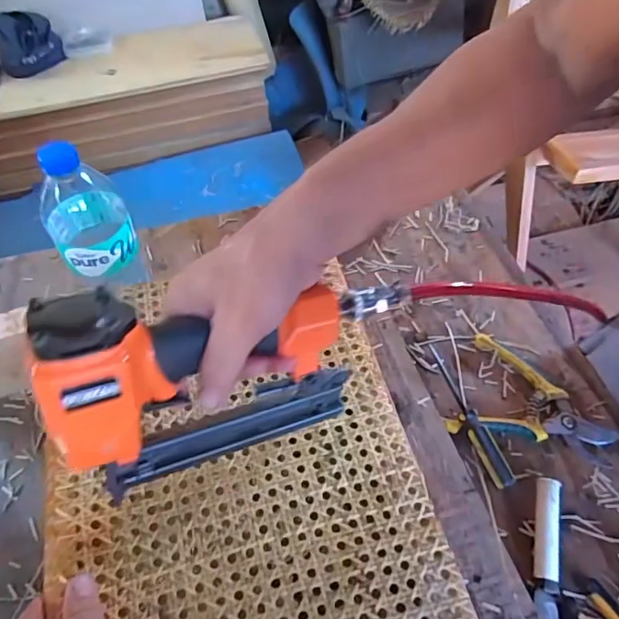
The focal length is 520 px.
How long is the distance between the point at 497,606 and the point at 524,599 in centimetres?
6.7

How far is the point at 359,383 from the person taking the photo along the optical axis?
49.2cm

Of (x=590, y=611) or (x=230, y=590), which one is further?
(x=590, y=611)

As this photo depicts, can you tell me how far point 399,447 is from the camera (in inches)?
18.00

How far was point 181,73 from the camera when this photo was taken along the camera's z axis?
1714mm

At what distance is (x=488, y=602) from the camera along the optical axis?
42.0 centimetres

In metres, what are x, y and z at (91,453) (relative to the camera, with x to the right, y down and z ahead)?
(-0.134, 0.088, 0.316)

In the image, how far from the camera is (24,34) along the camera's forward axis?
1.621 meters

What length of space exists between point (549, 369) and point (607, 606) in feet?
0.841

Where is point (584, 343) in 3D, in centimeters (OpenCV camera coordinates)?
(34.6, 4.2, 64.8)

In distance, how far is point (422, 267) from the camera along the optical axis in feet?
2.416

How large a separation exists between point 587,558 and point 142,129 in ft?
5.784

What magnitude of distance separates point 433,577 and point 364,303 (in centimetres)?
21.5

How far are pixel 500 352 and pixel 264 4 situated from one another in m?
2.020

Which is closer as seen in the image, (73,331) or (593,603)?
(73,331)

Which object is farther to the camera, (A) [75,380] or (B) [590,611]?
(B) [590,611]

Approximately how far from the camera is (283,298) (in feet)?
1.051

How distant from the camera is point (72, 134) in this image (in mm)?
1699

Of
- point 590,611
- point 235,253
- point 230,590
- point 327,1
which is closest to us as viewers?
point 235,253

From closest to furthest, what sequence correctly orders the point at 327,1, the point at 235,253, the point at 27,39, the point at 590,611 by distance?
the point at 235,253 → the point at 590,611 → the point at 27,39 → the point at 327,1

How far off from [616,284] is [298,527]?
1.656 m

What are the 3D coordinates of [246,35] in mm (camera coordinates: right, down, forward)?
(-228, -992, 1865)

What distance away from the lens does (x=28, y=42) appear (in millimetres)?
1638
